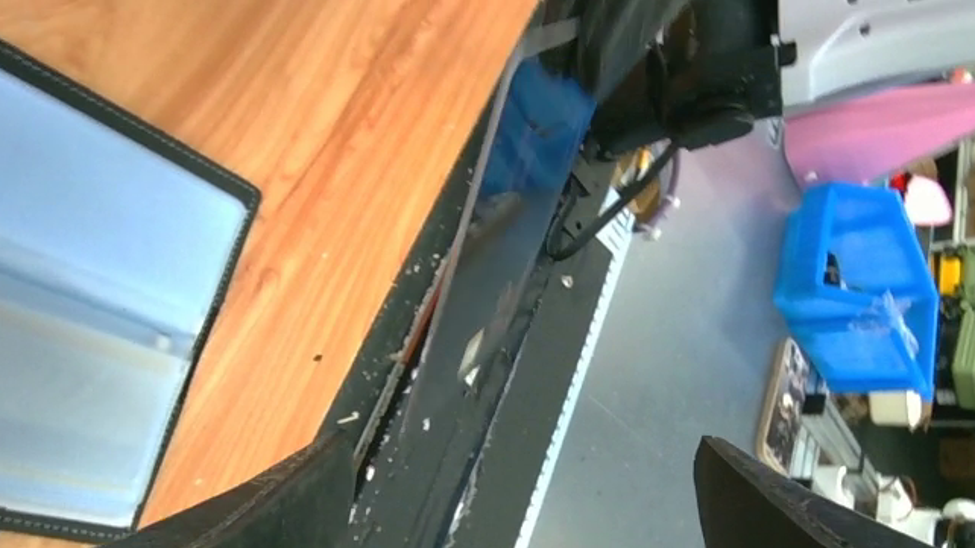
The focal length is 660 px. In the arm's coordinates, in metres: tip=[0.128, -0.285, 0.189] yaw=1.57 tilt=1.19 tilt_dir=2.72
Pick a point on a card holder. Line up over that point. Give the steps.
Card holder: pixel (64, 225)
Where the gripper would land: (215, 442)
Offset right in the image ≈ -0.062 m
Offset up in the image ≈ 0.076 m
Image right, in the arm's axes = (cos(yaw), sin(yaw)) = (cos(1.57), sin(1.57)) = (0.001, 1.000)
Image up, in the arm's axes = (-sin(yaw), cos(yaw)) = (-1.000, 0.001)
Move = offset right · image right + offset up · image up = -0.062 · (0.001, 1.000) + 0.076 · (-1.000, 0.001) = (-0.076, -0.062) m
Target = tip + move = (0.128, -0.285) + (-0.076, -0.062) = (0.052, -0.347) m
Length of the move = √((-0.076)² + (-0.062)²) = 0.098 m
Lined up before moving (within 0.02 m)? 0.098 ≥ 0.02, so no
